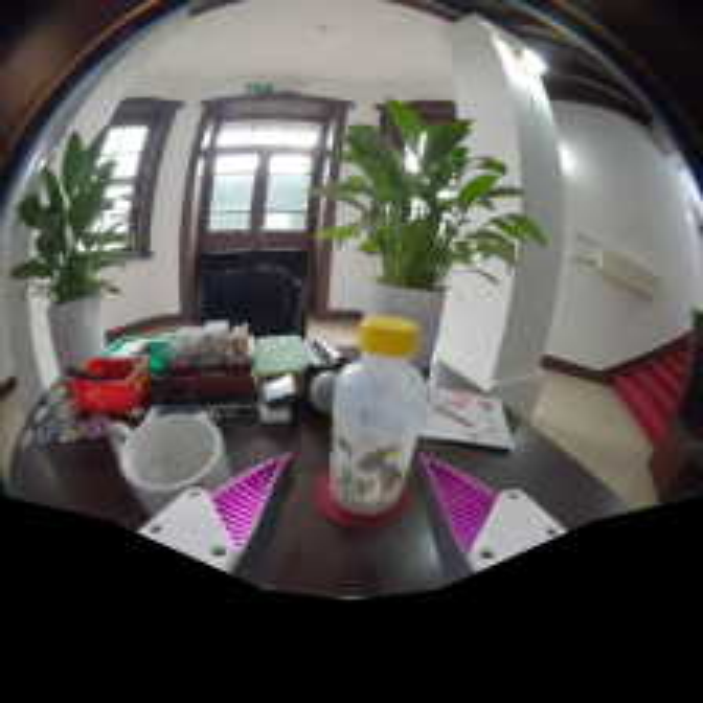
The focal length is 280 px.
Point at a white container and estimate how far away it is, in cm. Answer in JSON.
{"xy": [378, 406], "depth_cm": 17.7}
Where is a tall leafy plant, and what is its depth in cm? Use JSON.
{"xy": [418, 224], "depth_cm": 38.6}
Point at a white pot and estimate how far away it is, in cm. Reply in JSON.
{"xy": [425, 309], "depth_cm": 46.4}
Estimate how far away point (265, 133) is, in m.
2.56
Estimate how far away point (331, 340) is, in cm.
266.8
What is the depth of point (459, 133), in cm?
32.1
